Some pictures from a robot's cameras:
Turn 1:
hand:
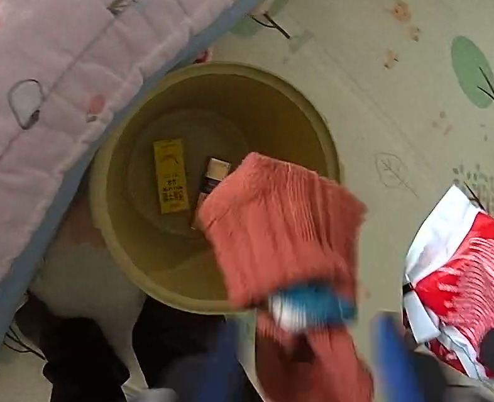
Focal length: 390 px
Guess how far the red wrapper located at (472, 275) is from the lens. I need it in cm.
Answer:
12.7 cm.
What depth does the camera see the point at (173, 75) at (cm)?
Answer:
38.8 cm.
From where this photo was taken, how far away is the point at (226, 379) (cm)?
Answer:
9.0 cm.
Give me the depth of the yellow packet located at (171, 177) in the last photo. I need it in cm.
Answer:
63.2 cm.
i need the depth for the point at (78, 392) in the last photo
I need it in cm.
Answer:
48.2 cm.
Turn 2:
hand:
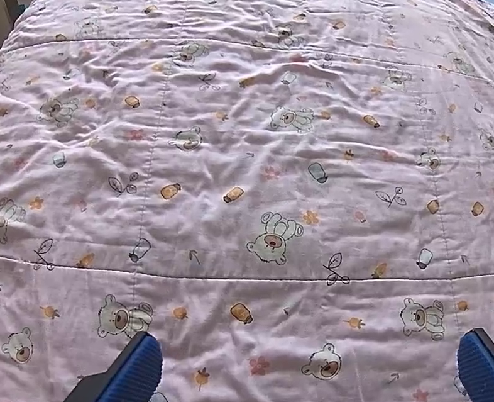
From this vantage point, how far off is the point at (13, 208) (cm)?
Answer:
39.4 cm.
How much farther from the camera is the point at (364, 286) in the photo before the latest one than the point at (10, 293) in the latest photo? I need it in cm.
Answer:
46.1 cm.
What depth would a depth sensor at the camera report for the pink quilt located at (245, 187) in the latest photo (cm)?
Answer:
43.4 cm.
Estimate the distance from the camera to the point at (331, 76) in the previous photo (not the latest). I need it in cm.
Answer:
71.9 cm.
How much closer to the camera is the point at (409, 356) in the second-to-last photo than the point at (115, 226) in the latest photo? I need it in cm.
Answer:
31.2 cm.
